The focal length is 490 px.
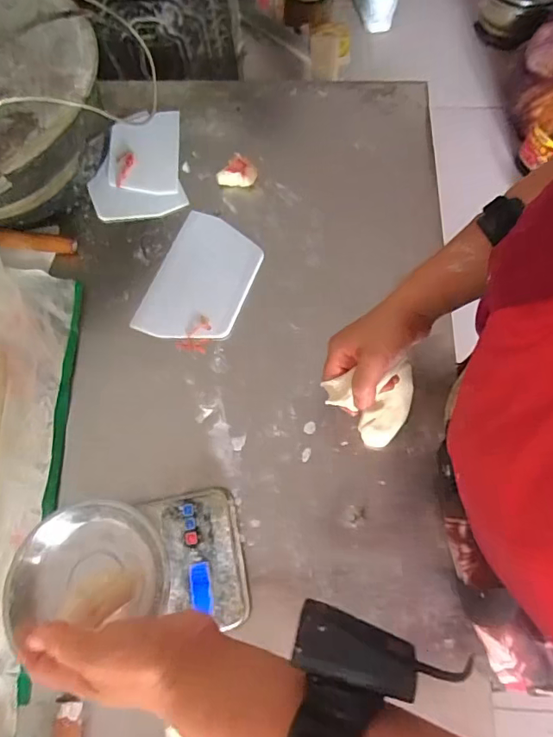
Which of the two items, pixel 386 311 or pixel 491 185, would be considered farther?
pixel 491 185

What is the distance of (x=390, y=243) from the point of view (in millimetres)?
675

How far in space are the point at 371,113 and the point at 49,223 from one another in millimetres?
526

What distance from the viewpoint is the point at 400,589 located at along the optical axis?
1.789ft

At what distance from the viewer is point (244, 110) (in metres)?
0.770

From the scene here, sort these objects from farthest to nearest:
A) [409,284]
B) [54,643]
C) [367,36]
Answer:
[367,36]
[409,284]
[54,643]

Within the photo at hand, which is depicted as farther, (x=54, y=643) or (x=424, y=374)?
(x=424, y=374)

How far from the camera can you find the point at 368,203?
704 mm

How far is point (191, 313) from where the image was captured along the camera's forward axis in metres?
0.645

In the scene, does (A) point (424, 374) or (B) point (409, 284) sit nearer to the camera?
(B) point (409, 284)

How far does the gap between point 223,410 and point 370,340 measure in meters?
0.235

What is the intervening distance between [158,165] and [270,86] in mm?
244

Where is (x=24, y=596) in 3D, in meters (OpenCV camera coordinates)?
(-0.239, 0.213, 0.489)

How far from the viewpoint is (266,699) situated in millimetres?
304

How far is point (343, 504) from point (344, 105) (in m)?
0.605

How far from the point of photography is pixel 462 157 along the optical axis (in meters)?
1.835

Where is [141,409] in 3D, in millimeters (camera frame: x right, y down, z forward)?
(-166, 48, 615)

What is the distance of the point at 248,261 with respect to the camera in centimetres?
66.2

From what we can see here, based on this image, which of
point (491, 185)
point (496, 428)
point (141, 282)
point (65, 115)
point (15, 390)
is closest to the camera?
point (496, 428)

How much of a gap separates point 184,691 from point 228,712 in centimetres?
2.8

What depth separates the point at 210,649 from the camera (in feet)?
1.067

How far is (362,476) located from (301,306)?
229 millimetres

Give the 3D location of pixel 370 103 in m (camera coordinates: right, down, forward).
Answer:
(0.154, -0.432, 0.752)
